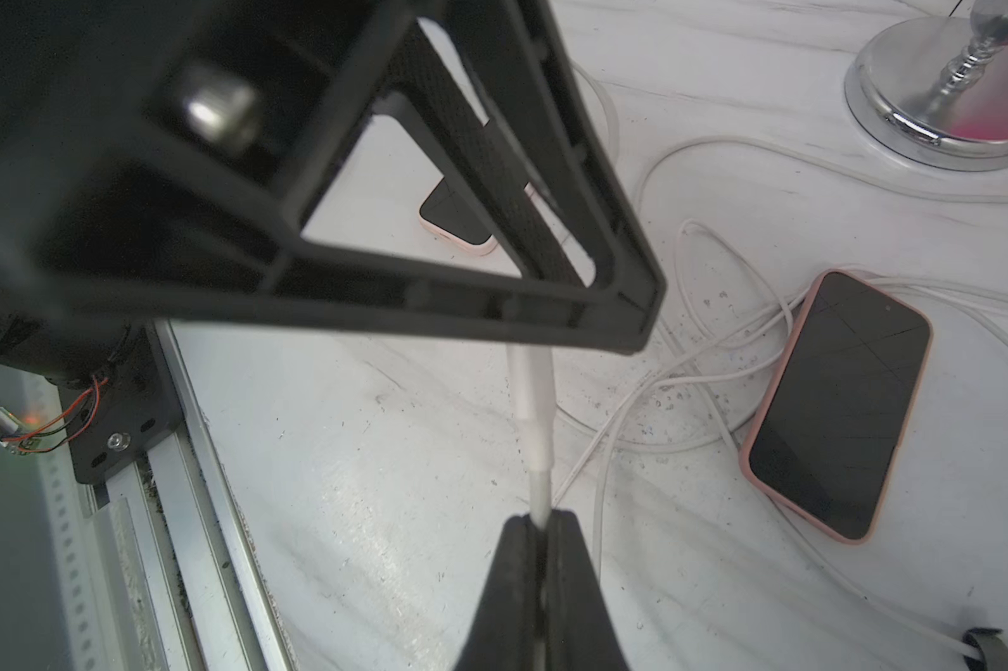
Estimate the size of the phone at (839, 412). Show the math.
Actual size: about 14.9 cm
Edge pixels: (797, 512), (889, 295)
Size in pixels = sqrt((889 - 797)^2 + (512 - 295)^2) = 236 px
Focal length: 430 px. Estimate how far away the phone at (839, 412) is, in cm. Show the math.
Depth = focal length * actual size / size in pixels = 430 * 14.9 / 236 = 27.1 cm
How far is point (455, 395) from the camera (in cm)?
29.8
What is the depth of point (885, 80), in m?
0.36
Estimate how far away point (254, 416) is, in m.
0.31
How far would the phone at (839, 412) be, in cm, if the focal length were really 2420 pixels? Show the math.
Depth = focal length * actual size / size in pixels = 2420 * 14.9 / 236 = 152.8 cm
